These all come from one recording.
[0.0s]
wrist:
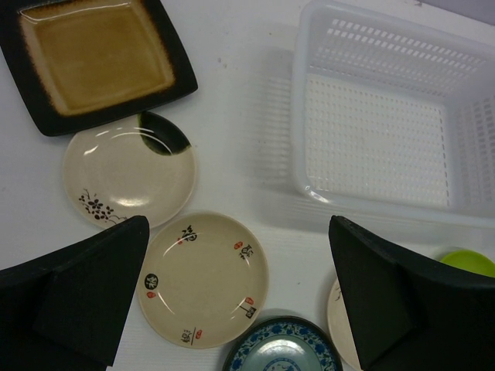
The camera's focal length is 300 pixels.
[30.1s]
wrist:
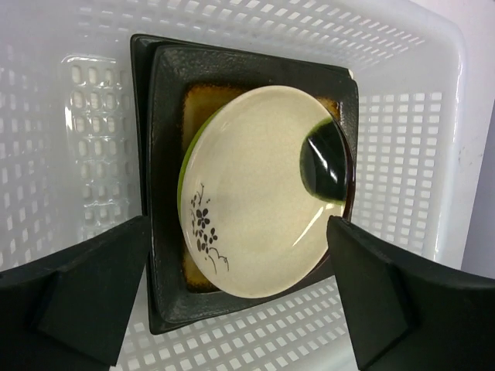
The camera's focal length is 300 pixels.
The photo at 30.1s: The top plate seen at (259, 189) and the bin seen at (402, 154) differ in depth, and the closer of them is the top plate.
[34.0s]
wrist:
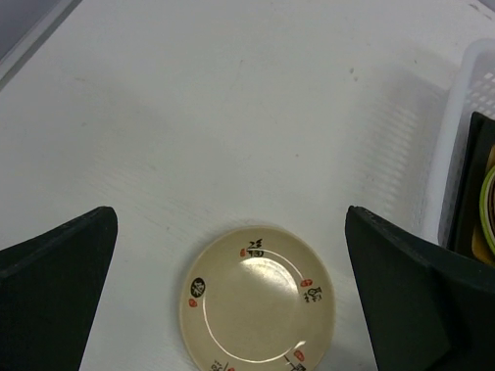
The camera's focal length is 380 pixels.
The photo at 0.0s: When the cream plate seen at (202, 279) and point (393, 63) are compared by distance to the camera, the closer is the cream plate seen at (202, 279).
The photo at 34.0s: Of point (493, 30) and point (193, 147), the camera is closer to point (193, 147).
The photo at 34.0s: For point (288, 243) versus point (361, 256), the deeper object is point (288, 243).
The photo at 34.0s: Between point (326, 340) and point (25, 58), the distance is 406mm.
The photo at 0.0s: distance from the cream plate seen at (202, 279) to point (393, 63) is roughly 412mm
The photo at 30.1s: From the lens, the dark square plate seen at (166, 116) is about 183mm away.
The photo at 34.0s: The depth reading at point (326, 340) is 372mm.
